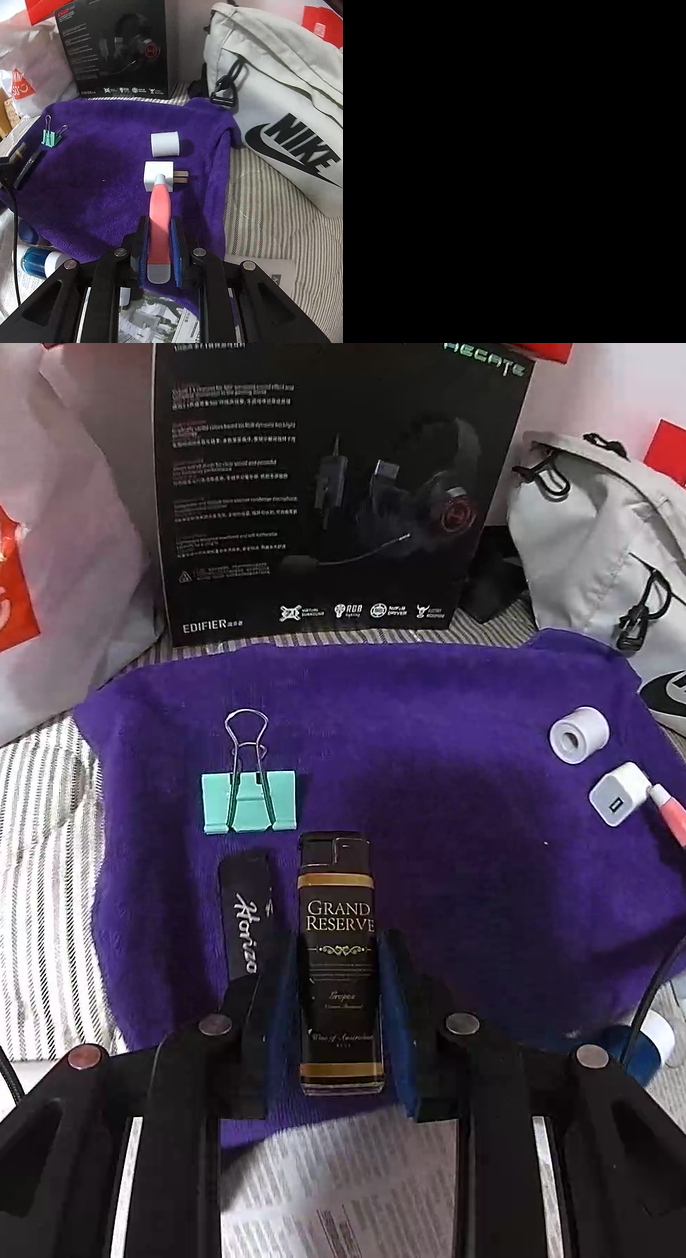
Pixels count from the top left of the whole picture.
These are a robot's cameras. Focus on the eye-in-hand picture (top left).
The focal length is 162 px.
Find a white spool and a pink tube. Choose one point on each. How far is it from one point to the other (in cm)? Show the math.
White spool: at (164, 144), depth ≈ 18.1 cm
Pink tube: at (160, 224), depth ≈ 11.5 cm
Gap in the image plane ≈ 7.3 cm
Depth gap = 18.1 − 11.5 = 6.6 cm
Straight-line distance = √(gap in the image plane² + depth gap²) = √(7.3² + 6.6²) = 9.8 cm
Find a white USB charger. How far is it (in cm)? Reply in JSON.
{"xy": [152, 170], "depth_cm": 15.9}
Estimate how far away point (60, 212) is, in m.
0.168
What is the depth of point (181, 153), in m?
0.201
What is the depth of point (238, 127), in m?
0.178
